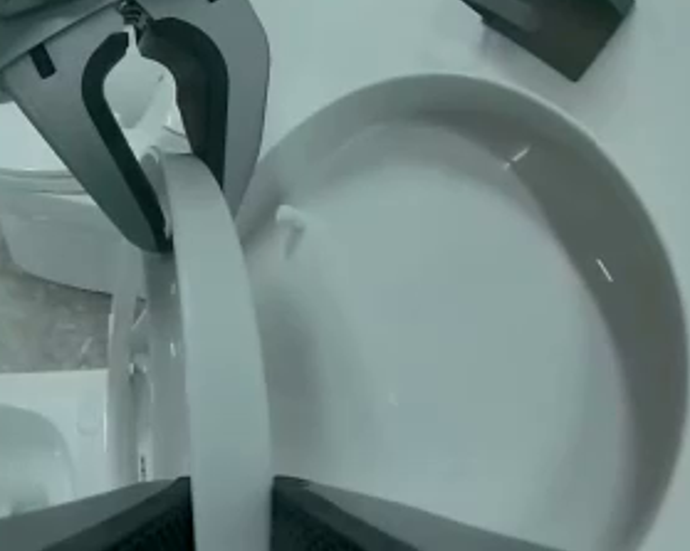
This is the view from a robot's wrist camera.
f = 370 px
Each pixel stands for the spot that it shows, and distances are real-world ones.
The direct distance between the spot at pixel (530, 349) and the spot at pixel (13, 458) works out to 71.9 centimeters.
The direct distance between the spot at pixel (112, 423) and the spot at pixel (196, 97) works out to 46.5 centimeters.
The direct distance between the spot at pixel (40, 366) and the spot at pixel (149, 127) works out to 71.2 centimeters.
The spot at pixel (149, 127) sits 85.4 centimeters from the camera.
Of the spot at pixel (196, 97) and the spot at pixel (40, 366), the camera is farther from the spot at pixel (40, 366).
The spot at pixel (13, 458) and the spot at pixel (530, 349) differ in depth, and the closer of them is the spot at pixel (530, 349).
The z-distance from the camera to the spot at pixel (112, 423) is 41.7 centimeters.
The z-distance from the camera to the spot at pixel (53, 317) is 82.5 centimeters.
